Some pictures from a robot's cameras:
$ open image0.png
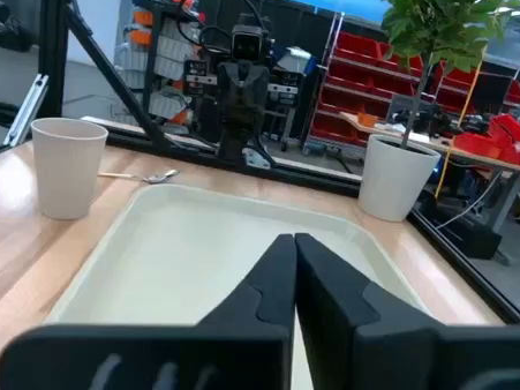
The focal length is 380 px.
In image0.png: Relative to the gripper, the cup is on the left.
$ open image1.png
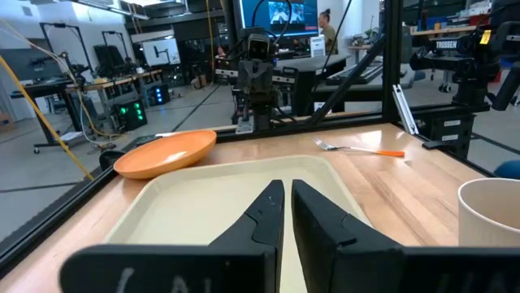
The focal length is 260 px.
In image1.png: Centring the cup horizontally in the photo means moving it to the left.
